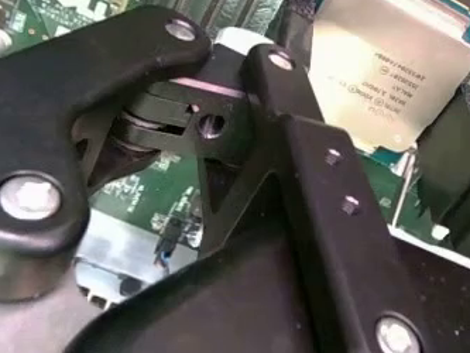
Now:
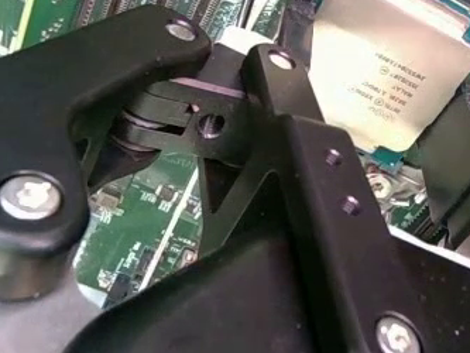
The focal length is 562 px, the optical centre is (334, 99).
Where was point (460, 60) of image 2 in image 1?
moved
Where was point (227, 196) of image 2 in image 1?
on the gripper
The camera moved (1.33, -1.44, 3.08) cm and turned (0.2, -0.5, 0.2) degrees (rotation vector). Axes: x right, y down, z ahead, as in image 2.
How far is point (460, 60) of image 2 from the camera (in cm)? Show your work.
In image 1: it moved, so can't triangulate
Estimated depth ≈ 14.1 cm
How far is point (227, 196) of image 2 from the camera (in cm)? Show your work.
In image 1: it moves with the camera, so can't triangulate
Estimated depth ≈ 10.4 cm
